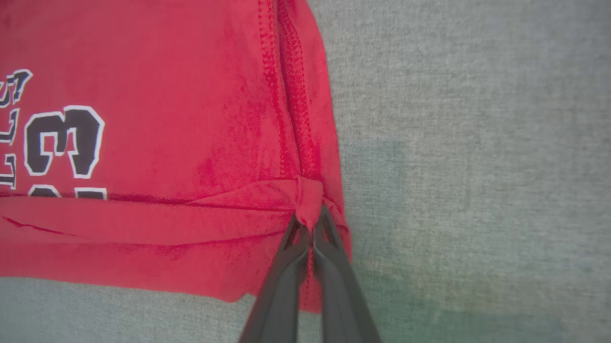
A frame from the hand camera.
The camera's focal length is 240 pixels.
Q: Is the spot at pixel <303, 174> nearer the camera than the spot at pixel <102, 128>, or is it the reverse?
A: The spot at pixel <303, 174>.
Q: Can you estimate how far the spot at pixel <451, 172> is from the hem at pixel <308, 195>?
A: 2.2 inches.
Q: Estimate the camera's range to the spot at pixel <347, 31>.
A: 3.9 inches.
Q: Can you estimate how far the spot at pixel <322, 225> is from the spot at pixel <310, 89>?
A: 2.3 inches.
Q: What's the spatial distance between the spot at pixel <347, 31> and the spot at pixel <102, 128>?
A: 5.4 inches.
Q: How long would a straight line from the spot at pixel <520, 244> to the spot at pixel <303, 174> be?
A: 3.4 inches.
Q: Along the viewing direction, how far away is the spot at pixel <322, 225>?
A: 3.5 inches.
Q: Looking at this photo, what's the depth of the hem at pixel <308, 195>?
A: 3.7 inches.
